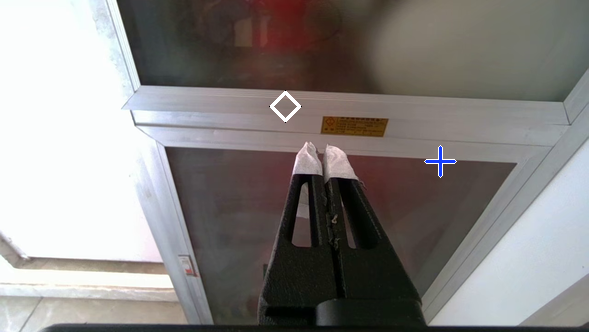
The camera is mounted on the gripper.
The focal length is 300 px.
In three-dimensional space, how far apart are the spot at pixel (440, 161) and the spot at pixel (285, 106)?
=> approximately 243 millimeters
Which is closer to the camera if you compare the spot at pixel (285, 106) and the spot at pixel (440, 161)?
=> the spot at pixel (285, 106)
